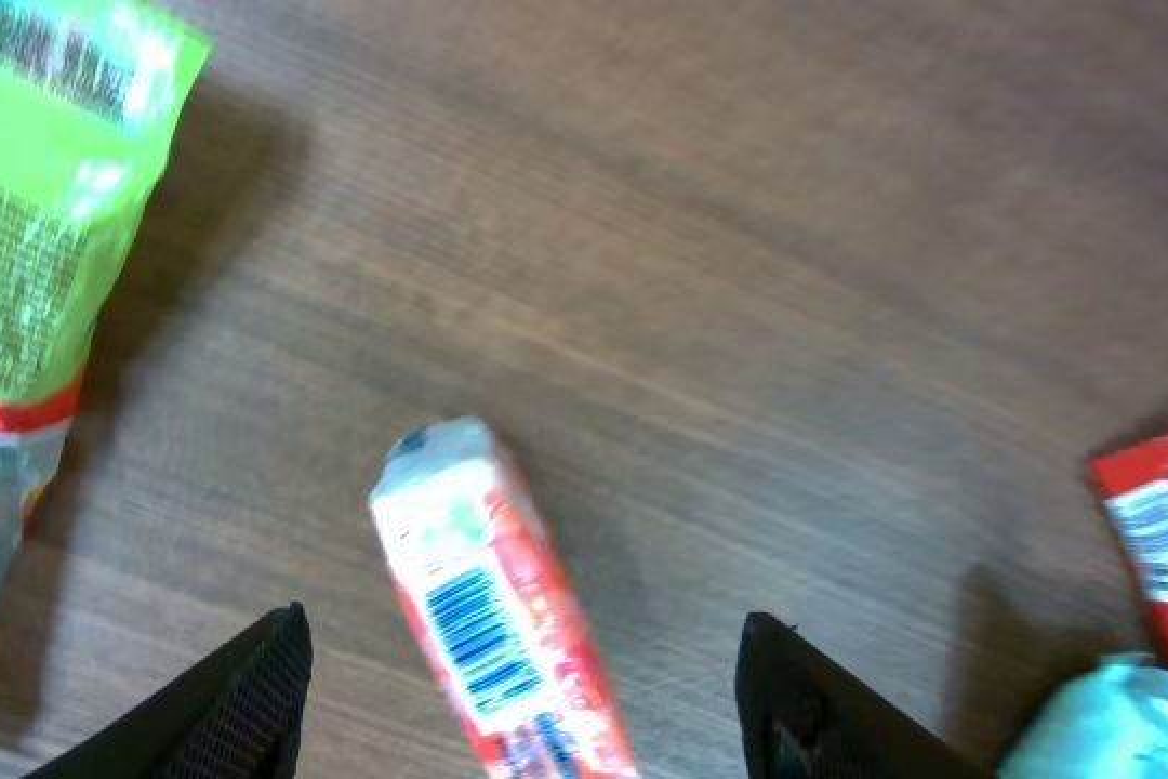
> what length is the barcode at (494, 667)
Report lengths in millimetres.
24 mm
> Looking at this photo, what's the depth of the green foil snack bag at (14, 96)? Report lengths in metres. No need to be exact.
0.14 m
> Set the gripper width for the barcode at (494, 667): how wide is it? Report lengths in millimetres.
13 mm
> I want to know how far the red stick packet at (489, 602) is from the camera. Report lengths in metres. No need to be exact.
0.12 m
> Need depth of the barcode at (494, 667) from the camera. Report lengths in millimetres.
122 mm
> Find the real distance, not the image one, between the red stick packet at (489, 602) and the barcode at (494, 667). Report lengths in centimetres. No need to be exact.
1 cm
